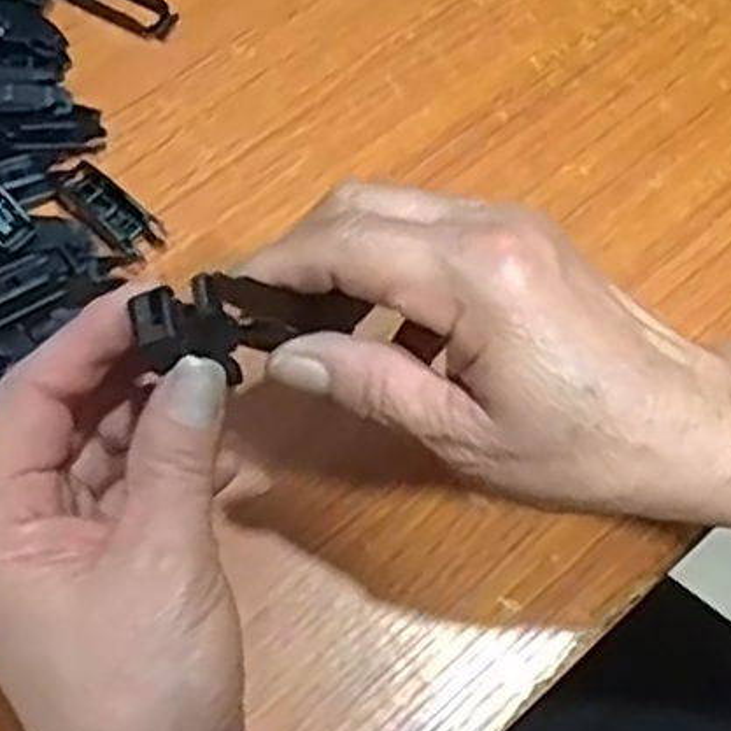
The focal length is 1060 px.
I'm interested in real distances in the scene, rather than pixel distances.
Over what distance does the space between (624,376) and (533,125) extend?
0.721ft

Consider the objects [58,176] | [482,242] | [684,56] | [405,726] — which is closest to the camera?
[482,242]

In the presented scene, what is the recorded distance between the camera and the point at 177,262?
1.403 ft

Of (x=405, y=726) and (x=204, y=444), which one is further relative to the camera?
(x=405, y=726)

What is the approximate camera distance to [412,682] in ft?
1.218

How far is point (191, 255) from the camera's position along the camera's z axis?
1.404ft

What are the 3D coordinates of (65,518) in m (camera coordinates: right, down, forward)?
(-0.077, 0.039, 0.274)

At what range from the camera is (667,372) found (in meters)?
0.276

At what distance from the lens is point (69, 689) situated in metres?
0.253

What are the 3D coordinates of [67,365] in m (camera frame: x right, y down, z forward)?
(-0.078, 0.000, 0.279)

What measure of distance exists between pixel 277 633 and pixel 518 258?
0.595 ft

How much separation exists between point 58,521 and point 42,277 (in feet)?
0.472

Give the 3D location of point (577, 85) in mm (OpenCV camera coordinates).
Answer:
(93, -123, 466)

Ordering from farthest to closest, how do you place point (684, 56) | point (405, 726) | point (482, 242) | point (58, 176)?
point (684, 56)
point (58, 176)
point (405, 726)
point (482, 242)

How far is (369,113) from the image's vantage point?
1.502 feet

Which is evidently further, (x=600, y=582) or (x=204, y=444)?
(x=600, y=582)

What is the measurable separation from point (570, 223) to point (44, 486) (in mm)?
257

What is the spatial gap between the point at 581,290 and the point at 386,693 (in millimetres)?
173

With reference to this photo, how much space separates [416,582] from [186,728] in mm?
142

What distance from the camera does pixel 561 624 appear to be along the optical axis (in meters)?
0.381

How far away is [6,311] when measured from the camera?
1.262ft

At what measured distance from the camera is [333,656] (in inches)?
14.75
